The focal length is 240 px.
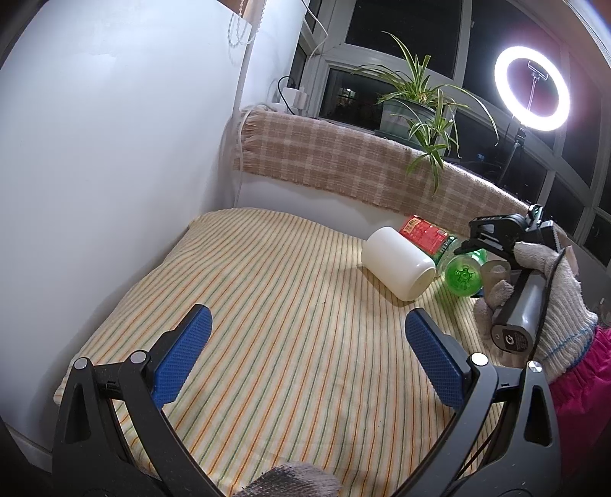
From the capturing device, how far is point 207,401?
140mm

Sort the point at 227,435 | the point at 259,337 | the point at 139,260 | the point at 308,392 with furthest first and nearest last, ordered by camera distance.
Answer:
1. the point at 139,260
2. the point at 259,337
3. the point at 308,392
4. the point at 227,435

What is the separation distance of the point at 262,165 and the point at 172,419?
45.2 centimetres

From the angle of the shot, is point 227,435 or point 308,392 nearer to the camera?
point 227,435

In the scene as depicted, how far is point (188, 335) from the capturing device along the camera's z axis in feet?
0.267

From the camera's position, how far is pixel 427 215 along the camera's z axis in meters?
0.443

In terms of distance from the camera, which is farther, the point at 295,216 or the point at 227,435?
the point at 295,216

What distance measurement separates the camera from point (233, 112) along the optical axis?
0.419 meters

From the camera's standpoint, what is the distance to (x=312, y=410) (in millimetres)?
156

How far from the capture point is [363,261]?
0.341 meters

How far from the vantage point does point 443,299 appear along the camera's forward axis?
0.326 metres

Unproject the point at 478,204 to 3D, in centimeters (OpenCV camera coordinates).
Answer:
(36.9, -8.0, 40.1)

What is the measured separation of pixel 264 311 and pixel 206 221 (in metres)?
0.226

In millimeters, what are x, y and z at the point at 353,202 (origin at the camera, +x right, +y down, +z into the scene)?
(95, -79, 468)

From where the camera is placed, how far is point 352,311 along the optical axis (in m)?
0.272

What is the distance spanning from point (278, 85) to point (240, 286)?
1.870 feet

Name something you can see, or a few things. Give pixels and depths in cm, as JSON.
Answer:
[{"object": "white cup", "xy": [399, 264], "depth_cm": 28.9}, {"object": "striped bed", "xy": [267, 306], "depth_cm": 24.9}]

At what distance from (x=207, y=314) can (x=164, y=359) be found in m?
0.039
